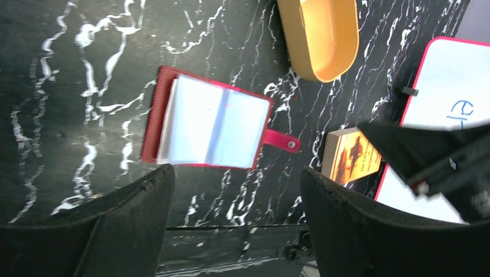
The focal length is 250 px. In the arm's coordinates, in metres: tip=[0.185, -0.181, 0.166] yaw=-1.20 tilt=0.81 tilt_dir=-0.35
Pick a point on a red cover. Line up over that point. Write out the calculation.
Red cover: at (274, 138)
Spot straight below the gripper: (158, 123)
Offset right in the image ≈ 0.161 m
Offset up in the image ≈ -0.042 m
Image right, in the arm's axes = (cos(yaw), sin(yaw)) = (cos(-1.20), sin(-1.20)) = (0.362, -0.932)
Image up, in the arm's axes = (-sin(yaw), cos(yaw)) = (0.932, 0.362)
Move = offset right × image right + offset up × image up = 0.161 × (0.362, -0.932) + (-0.042) × (0.932, 0.362) = (0.019, -0.165) m
Target = tip + move = (0.185, -0.181) + (0.019, -0.165) = (0.204, -0.346) m
Length of the move = √(0.019² + (-0.165)²) = 0.166 m
Lined up before the move (within 0.02 m)? 0.166 ≥ 0.02, so no
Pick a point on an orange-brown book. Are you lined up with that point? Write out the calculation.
Orange-brown book: at (351, 156)
Spot straight below the gripper: (158, 123)
Offset right in the image ≈ 0.345 m
Offset up in the image ≈ -0.104 m
Image right, in the arm's axes = (cos(yaw), sin(yaw)) = (cos(-1.20), sin(-1.20)) = (0.362, -0.932)
Image up, in the arm's axes = (-sin(yaw), cos(yaw)) = (0.932, 0.362)
Move = offset right × image right + offset up × image up = 0.345 × (0.362, -0.932) + (-0.104) × (0.932, 0.362) = (0.028, -0.359) m
Target = tip + move = (0.185, -0.181) + (0.028, -0.359) = (0.213, -0.540) m
Length of the move = √(0.028² + (-0.359)²) = 0.360 m
Lined up (within 0.02 m)? 0.360 ≥ 0.02, so no
